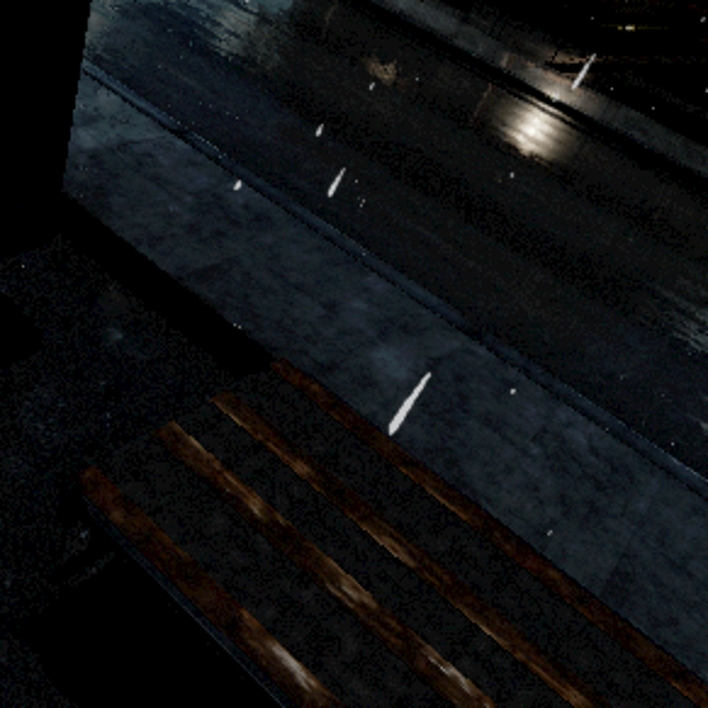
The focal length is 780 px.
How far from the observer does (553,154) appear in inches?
667

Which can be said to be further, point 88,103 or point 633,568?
point 88,103

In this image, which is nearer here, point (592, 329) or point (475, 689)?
point (475, 689)

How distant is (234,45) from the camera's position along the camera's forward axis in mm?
15359

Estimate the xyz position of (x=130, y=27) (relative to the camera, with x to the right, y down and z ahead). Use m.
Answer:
(-4.22, -6.10, 14.08)

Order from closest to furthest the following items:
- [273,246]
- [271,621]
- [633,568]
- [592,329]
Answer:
[271,621] → [633,568] → [273,246] → [592,329]

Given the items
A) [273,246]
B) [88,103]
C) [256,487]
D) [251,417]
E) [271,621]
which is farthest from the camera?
[88,103]

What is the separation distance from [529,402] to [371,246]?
10.9 feet

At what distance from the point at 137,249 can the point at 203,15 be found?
9.92 meters

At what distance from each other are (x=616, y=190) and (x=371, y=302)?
9293 millimetres

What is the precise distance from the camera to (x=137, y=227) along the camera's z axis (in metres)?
8.56

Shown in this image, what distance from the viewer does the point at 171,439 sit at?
187 inches

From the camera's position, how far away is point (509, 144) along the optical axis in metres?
16.4

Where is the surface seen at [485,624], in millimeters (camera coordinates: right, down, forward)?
(724, 1545, 4604)

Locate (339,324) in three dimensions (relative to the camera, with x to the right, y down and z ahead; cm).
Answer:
(-21, -34, 856)

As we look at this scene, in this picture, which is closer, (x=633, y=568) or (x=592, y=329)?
(x=633, y=568)

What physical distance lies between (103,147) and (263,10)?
982cm

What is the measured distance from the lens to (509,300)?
36.3 ft

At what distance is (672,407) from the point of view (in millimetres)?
10412

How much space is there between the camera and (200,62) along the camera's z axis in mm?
13987

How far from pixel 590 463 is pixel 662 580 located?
1.37 meters

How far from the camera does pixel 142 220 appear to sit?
8716 millimetres

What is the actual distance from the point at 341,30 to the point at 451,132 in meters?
5.12
